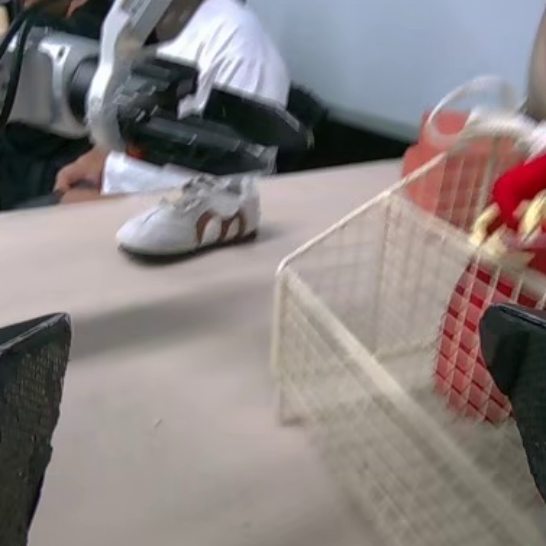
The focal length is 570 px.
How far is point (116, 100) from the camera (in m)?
0.337
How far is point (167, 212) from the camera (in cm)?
56.0
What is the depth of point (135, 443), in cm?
34.0
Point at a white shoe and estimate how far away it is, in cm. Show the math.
Position in the image: (215, 210)
Edge pixels: (119, 232), (258, 200)
Apparent size = √((258 − 119)² + (232 − 200)²) = 143 px
Real size ≈ 14.6 cm
Distance = focal length × real size ÷ apparent size = 570 × 14.6 ÷ 143 = 58.2 cm
